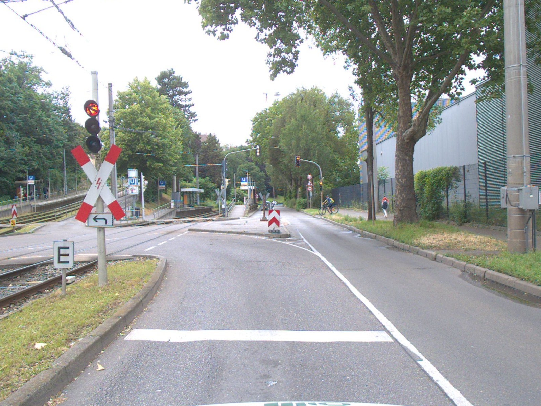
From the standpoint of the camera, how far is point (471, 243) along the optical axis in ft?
52.6

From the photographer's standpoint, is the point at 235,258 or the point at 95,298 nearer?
the point at 95,298

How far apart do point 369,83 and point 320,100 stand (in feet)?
168

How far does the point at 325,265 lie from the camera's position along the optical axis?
13.1 m

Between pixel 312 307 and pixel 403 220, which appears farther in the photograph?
pixel 403 220

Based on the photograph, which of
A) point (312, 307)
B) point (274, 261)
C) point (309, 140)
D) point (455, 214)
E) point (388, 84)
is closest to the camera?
point (312, 307)

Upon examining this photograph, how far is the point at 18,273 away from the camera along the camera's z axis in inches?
515

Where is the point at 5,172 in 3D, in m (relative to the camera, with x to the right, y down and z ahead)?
(-32.99, -3.58, 68.55)

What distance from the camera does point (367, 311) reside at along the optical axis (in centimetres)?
765

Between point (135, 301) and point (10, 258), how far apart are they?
36.9 feet

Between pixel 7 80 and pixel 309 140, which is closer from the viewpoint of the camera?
pixel 309 140

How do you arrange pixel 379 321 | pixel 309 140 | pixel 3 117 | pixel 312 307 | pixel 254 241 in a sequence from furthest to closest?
1. pixel 3 117
2. pixel 309 140
3. pixel 254 241
4. pixel 312 307
5. pixel 379 321

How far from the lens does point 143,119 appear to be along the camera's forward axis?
59295 millimetres

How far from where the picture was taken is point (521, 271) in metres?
10.1

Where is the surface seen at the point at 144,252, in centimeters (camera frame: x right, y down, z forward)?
(-386, 144, 1675)

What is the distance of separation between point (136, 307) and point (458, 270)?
26.6 ft

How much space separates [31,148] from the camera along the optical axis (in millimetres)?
76581

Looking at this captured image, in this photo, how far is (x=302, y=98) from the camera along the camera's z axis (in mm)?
77253

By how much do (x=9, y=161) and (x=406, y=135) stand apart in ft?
204

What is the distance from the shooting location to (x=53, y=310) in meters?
7.23

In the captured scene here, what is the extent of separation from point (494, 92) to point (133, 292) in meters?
13.6

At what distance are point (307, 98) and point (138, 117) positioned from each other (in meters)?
28.2

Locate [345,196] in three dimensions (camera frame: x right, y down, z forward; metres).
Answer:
(8.99, -0.80, 65.21)
